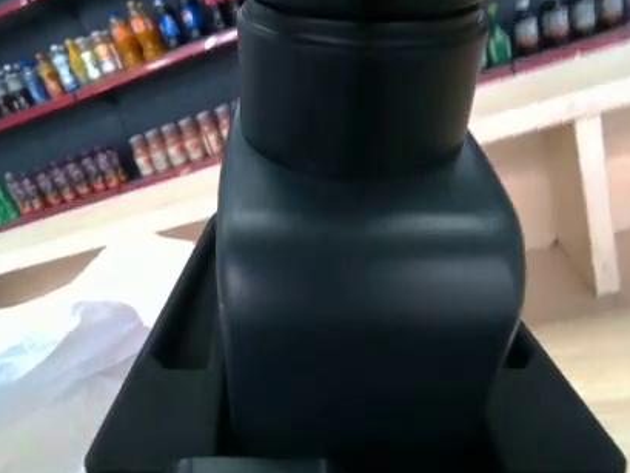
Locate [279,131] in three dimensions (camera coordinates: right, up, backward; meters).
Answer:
(-0.004, 0.013, -0.062)

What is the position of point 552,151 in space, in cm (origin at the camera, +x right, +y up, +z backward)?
(22.4, 8.0, -48.8)

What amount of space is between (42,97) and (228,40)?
0.780 m

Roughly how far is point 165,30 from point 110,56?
239mm

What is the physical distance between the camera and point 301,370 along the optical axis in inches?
2.46

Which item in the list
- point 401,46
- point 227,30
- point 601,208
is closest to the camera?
point 401,46

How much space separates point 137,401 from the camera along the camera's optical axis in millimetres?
72

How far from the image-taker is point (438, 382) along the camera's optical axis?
0.211 feet

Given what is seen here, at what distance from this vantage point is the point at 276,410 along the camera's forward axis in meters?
0.067

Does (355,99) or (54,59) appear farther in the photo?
(54,59)

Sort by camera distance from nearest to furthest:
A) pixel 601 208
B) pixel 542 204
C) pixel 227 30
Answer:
1. pixel 601 208
2. pixel 542 204
3. pixel 227 30

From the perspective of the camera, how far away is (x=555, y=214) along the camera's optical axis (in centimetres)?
52.2

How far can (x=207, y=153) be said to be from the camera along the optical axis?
1908 millimetres

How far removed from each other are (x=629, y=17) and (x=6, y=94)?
2.222 m

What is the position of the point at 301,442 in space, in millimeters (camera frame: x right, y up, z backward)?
(-2, -29, -71)

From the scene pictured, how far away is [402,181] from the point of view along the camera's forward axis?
63mm

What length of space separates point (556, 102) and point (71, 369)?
20.27 inches

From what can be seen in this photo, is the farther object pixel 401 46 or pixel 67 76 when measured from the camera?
pixel 67 76

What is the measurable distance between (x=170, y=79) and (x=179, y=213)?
167.0 centimetres

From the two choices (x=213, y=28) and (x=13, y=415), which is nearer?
(x=13, y=415)

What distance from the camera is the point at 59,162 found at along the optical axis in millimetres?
1935

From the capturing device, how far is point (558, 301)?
0.451 metres

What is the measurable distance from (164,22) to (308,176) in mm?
2004
